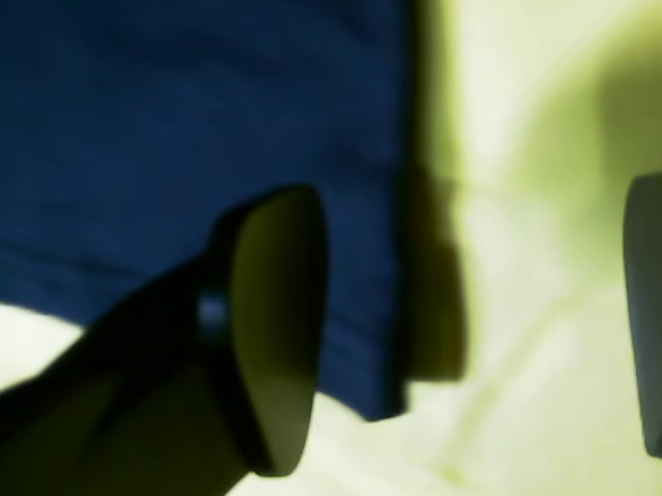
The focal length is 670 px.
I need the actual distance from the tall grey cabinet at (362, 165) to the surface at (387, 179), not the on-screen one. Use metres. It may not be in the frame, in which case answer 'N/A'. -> N/A
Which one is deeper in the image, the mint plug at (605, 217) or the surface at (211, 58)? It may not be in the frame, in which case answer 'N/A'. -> N/A
